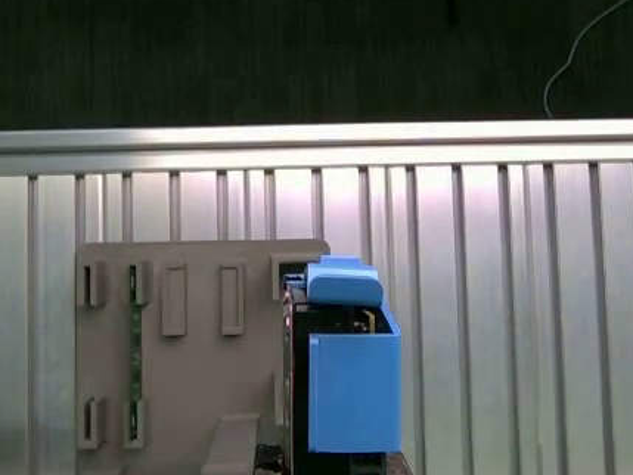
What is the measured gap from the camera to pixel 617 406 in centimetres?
50.1

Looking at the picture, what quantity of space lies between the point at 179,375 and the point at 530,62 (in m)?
1.166

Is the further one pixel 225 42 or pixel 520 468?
pixel 225 42

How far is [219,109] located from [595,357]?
981 mm

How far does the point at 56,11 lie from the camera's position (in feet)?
4.155

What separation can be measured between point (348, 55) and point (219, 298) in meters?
0.963

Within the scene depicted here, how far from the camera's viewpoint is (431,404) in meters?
0.491

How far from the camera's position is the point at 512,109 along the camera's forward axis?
1.324 metres

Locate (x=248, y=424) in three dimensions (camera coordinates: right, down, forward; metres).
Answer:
(-0.053, 0.145, 0.455)

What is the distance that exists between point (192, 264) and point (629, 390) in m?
0.381

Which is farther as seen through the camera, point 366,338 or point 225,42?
point 225,42

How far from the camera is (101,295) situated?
45.4 centimetres

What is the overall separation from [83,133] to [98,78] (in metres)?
0.885

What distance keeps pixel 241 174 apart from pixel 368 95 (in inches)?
34.58

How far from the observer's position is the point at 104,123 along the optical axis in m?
1.268

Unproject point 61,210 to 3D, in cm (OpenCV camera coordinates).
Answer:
(-21.2, -2.3, 47.5)

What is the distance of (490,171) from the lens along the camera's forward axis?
50.0 centimetres

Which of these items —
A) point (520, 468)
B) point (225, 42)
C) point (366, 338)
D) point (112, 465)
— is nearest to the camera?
point (366, 338)

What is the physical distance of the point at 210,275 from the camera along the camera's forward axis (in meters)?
0.471

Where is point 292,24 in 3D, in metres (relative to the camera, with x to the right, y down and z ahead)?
(-0.054, -0.479, 1.298)

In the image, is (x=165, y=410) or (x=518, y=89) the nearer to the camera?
(x=165, y=410)

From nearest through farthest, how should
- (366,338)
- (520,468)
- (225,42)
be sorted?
1. (366,338)
2. (520,468)
3. (225,42)

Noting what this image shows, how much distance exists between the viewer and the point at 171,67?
1.278 metres
